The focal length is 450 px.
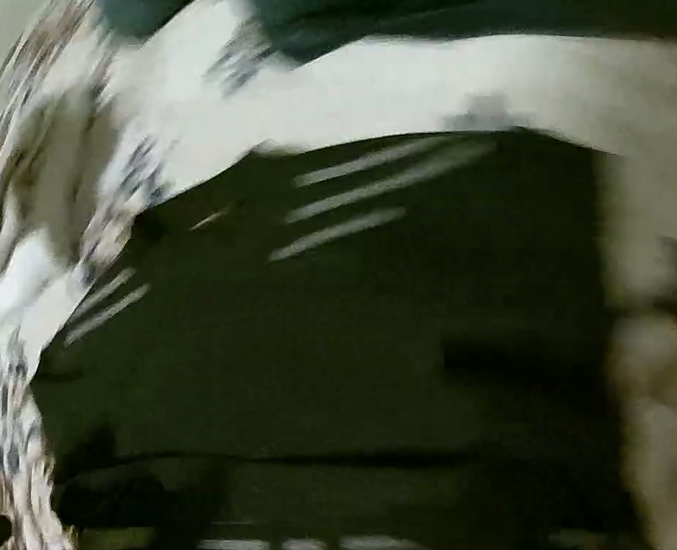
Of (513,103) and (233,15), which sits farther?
(233,15)

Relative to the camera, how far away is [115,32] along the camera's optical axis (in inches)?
20.02

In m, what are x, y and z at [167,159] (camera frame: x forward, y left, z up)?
(0.406, 0.167, 0.118)

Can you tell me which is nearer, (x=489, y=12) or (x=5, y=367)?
(x=489, y=12)

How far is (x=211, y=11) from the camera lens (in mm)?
446

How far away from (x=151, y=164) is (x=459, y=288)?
33.3 cm

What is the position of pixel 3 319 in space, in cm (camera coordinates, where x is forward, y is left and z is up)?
(51.7, 49.3, -4.6)

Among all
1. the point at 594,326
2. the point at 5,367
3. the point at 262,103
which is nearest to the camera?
the point at 594,326

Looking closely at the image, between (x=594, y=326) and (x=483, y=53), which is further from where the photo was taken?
(x=483, y=53)

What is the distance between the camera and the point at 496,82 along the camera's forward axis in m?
0.27

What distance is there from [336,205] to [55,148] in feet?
1.25

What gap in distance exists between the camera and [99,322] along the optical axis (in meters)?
0.39

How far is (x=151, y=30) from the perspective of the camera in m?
0.50

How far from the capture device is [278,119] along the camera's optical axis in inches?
13.68

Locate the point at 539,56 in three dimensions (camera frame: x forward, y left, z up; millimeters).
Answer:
(257, -135, 155)

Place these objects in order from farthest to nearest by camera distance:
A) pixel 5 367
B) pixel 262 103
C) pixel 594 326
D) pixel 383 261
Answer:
pixel 5 367 > pixel 262 103 > pixel 383 261 > pixel 594 326

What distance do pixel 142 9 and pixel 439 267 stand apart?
53.0cm

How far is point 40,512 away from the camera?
0.40 m

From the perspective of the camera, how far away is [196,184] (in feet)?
1.22

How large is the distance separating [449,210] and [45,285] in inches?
19.17

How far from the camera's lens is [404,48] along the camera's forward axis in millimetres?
309

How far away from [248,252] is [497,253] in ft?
0.58

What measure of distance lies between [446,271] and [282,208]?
0.13 metres
